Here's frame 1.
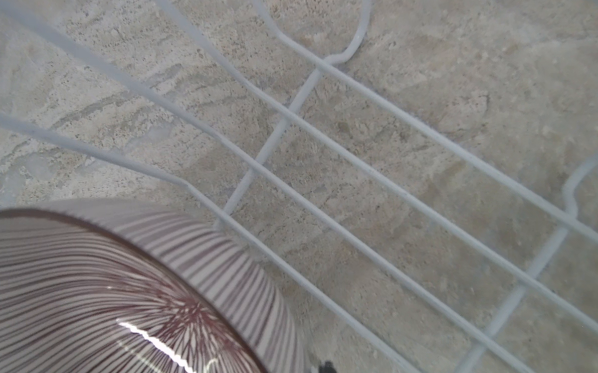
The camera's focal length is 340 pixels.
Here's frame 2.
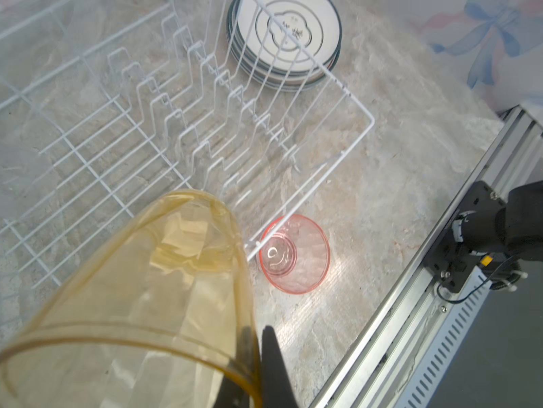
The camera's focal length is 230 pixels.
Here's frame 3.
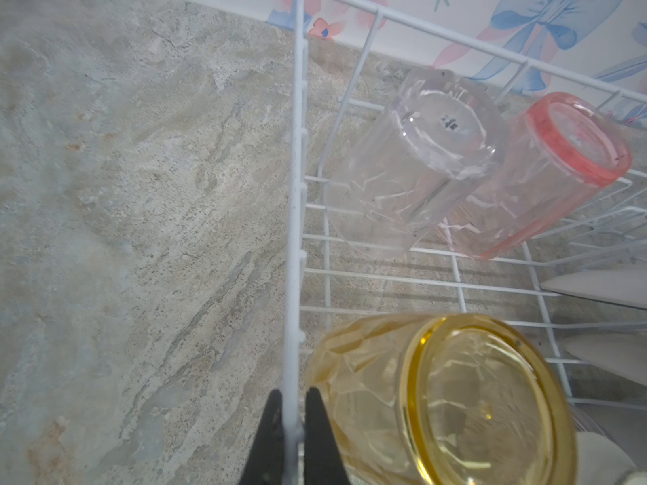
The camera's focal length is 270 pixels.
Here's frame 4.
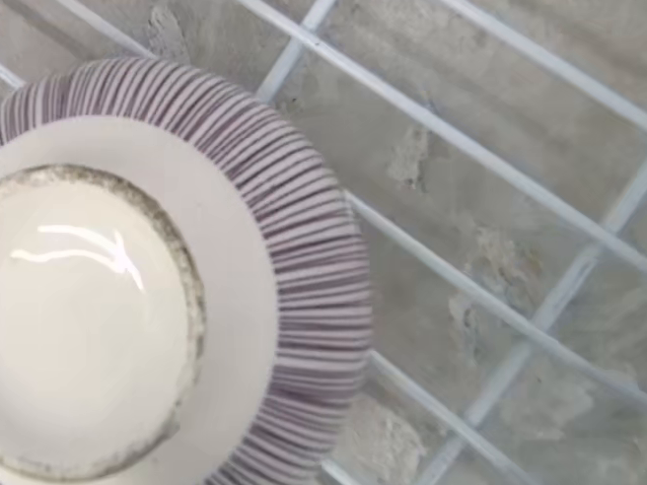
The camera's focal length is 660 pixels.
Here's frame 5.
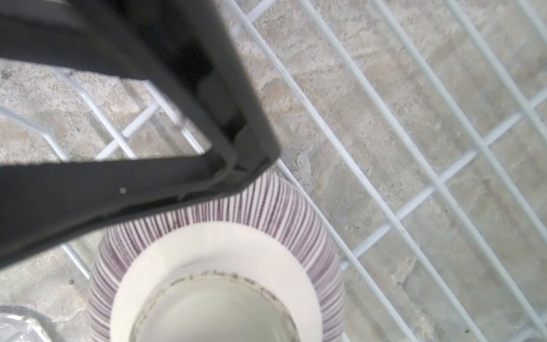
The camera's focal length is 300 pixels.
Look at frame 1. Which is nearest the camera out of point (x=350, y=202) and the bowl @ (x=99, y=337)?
The bowl @ (x=99, y=337)
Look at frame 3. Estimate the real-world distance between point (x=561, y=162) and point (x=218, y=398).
24.4 centimeters
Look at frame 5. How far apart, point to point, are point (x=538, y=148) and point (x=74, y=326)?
27.1 centimeters
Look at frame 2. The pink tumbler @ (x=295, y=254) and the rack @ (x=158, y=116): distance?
29.4 centimeters
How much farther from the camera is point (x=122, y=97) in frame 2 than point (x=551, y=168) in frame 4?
14.3 centimeters
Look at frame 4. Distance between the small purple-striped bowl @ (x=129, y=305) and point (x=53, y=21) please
12.5 centimeters
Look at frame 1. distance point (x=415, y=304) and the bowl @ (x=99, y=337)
13.1 centimeters
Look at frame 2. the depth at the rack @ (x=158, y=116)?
34.7 centimeters
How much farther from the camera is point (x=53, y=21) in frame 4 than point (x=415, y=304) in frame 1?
3.9 centimeters
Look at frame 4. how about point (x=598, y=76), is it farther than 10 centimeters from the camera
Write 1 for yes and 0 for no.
1
